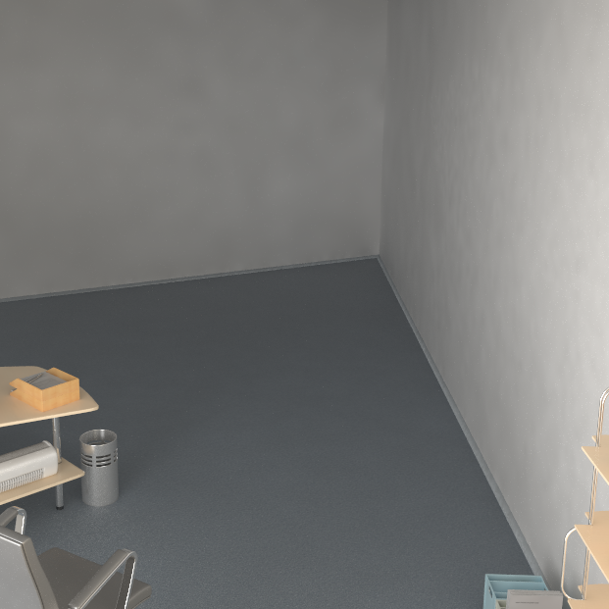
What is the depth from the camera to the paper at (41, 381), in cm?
450.7
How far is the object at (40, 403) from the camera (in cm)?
451.5
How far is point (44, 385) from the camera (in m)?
4.47
